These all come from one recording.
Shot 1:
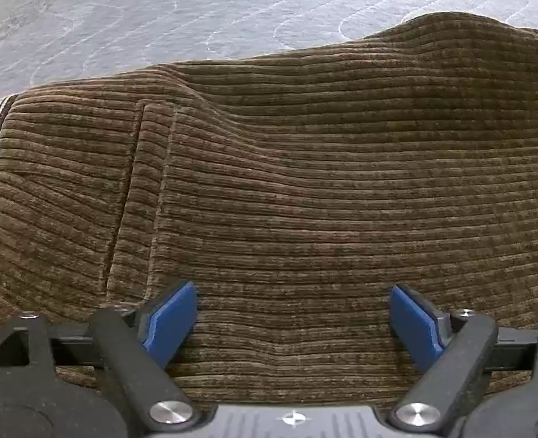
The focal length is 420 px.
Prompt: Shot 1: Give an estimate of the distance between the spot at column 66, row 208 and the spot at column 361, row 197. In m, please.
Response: 0.133m

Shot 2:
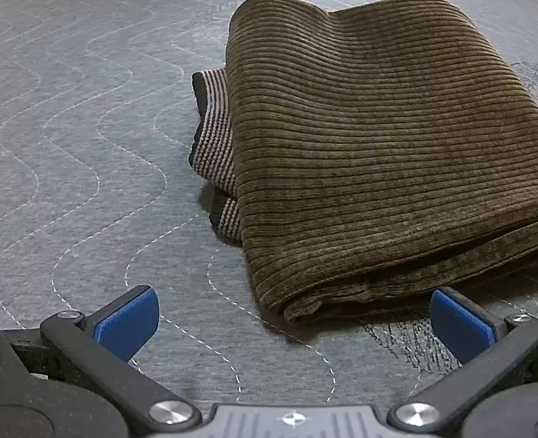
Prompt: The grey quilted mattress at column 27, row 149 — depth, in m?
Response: 0.330m

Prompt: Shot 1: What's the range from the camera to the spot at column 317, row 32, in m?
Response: 0.306m

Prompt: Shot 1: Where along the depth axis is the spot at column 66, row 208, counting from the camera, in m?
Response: 0.166m

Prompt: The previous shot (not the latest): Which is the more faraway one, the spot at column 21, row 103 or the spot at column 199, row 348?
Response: the spot at column 21, row 103

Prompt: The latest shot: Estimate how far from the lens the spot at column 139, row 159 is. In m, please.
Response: 0.332m

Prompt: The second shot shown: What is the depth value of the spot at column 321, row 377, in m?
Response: 0.233m

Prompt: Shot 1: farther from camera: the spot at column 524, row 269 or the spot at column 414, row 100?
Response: the spot at column 414, row 100

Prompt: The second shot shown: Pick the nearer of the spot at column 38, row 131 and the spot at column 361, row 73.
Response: the spot at column 361, row 73

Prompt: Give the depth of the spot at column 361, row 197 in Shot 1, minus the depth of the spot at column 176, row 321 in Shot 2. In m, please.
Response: -0.058m

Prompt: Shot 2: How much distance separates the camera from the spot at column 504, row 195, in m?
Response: 0.229m

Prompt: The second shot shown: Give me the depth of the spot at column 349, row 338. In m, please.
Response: 0.249m

